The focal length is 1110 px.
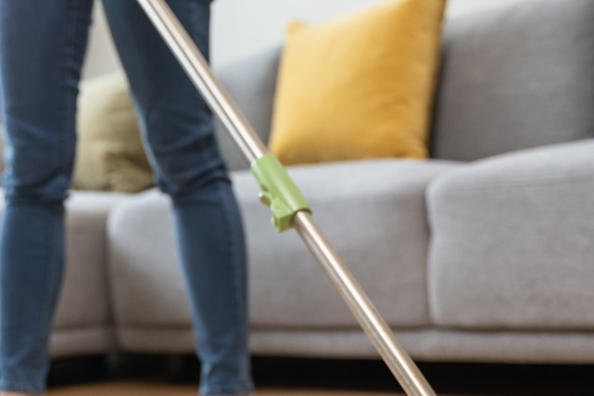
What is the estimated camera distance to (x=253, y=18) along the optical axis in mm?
3371

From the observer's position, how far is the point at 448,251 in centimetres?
193

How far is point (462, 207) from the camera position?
192 centimetres

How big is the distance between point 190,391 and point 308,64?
2.81 feet

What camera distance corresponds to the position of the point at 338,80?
2551 mm

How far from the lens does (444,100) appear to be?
2.61m

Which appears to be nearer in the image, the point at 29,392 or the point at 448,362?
the point at 29,392

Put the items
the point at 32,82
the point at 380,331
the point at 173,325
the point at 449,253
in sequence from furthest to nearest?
the point at 173,325 → the point at 449,253 → the point at 32,82 → the point at 380,331

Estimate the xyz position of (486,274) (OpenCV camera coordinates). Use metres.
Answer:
(0.31, 0.13, 1.88)

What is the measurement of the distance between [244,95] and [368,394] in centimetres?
108

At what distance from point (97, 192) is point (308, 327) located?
3.12 ft

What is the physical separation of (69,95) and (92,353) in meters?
1.21

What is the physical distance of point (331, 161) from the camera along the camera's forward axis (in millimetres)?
2540

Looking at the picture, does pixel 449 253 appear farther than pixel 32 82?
Yes

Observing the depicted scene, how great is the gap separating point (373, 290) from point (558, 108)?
69 cm

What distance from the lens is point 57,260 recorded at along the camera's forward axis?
155cm

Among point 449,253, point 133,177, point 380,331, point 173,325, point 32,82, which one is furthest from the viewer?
point 133,177

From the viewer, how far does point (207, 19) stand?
1.50 metres

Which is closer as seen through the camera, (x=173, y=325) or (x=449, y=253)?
(x=449, y=253)

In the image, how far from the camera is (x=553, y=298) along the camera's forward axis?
182 centimetres

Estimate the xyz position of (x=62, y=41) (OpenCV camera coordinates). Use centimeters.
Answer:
(-32, -21, 150)

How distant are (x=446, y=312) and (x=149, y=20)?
0.78 metres

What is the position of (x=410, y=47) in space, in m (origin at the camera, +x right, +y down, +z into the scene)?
(0.25, -0.33, 2.53)
